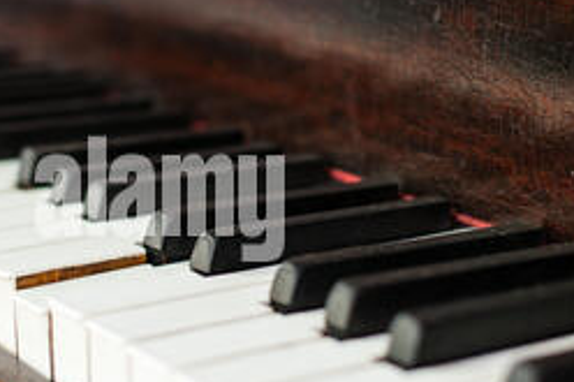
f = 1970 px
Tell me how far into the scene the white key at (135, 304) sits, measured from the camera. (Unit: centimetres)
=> 56 cm
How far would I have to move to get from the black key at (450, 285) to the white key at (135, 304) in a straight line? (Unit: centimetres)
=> 9 cm
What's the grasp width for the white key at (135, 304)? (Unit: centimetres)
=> 3 cm
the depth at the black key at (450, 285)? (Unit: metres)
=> 0.55 m
